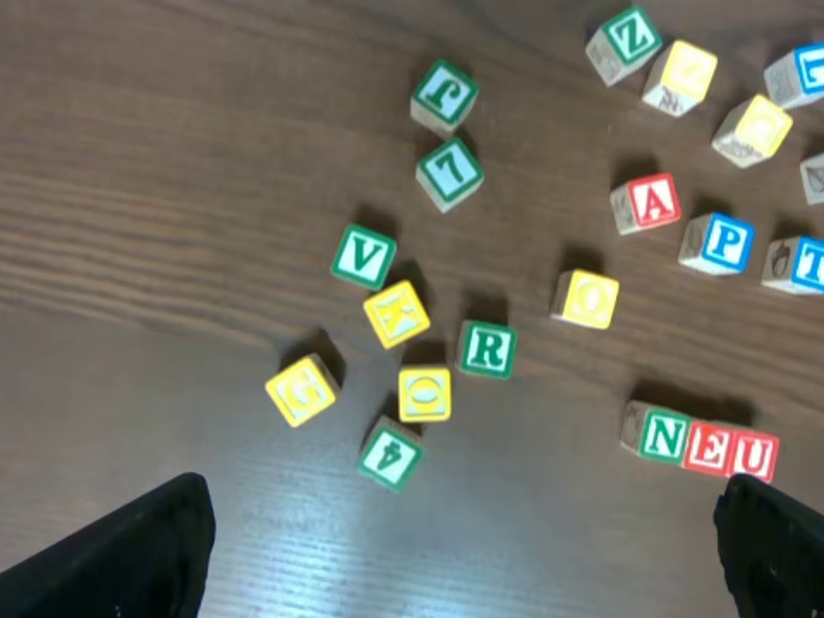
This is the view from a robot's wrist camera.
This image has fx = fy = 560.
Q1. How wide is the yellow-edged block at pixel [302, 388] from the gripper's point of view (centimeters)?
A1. I'd say 3.3 cm.

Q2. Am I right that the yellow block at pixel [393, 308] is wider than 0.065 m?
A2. nope

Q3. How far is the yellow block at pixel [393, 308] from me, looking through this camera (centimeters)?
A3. About 32.3 cm from the camera.

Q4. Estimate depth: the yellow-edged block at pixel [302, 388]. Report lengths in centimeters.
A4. It's about 31.8 cm away.

